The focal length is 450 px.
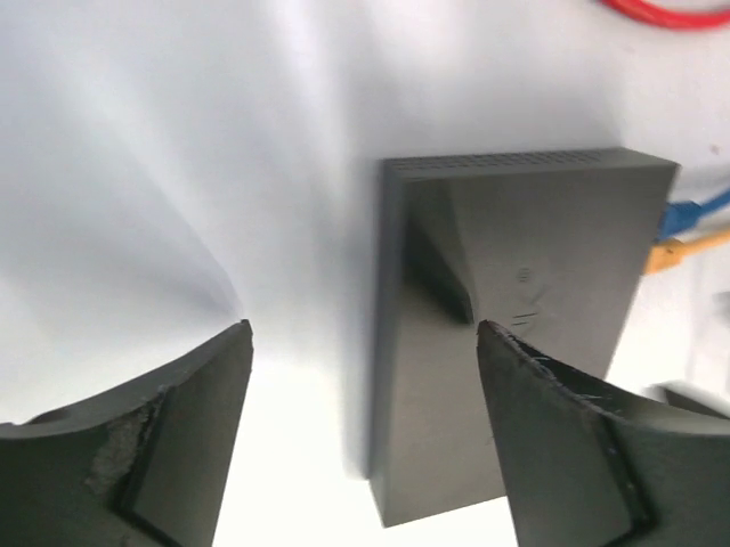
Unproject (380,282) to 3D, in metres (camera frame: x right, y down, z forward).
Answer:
(0.004, 0.002, 0.158)

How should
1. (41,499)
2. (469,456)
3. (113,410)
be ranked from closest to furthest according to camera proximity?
(41,499)
(113,410)
(469,456)

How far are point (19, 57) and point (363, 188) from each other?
94 millimetres

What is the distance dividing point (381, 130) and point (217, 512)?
4.66 inches

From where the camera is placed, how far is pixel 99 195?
12.4 centimetres

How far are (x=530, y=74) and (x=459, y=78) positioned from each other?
2.6 cm

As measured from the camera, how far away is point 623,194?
14.9 centimetres

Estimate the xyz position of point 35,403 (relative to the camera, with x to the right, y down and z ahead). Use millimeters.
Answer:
(-112, 43, 148)

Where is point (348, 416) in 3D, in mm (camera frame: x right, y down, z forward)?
(-9, 61, 194)

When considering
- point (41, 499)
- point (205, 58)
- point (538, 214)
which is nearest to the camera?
point (41, 499)

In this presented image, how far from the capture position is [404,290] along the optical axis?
0.465 ft

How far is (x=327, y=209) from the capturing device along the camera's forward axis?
0.147 metres

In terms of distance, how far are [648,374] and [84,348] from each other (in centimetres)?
27.3

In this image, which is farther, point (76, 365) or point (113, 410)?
point (76, 365)

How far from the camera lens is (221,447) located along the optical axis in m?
0.118

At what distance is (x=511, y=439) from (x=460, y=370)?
0.052 meters

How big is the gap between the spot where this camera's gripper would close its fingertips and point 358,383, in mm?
46

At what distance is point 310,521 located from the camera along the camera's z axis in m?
0.222

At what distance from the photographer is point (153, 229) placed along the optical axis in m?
0.133

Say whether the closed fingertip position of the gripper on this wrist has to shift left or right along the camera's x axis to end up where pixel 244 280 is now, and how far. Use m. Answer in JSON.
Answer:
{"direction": "left", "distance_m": 0.040}

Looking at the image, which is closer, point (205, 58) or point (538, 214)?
point (205, 58)

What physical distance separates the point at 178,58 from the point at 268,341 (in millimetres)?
95

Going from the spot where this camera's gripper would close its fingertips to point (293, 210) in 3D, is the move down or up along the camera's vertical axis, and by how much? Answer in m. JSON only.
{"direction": "up", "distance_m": 0.039}

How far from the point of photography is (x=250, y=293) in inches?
6.01

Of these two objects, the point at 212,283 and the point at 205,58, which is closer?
the point at 205,58

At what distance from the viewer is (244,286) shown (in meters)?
0.151

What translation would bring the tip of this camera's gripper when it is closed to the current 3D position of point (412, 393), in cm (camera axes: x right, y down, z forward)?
(1.8, 2.5, 1.5)
